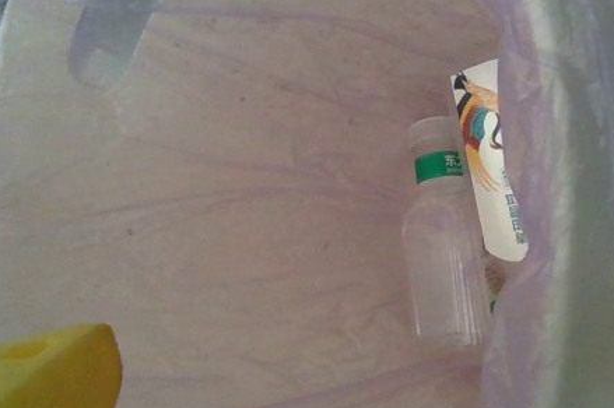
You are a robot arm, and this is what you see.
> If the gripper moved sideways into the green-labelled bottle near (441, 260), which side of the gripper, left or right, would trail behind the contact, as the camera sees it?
left
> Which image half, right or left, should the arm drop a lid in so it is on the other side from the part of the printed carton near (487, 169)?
left
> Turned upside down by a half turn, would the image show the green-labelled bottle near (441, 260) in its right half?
no
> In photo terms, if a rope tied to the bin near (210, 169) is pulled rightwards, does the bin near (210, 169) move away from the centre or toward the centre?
toward the centre
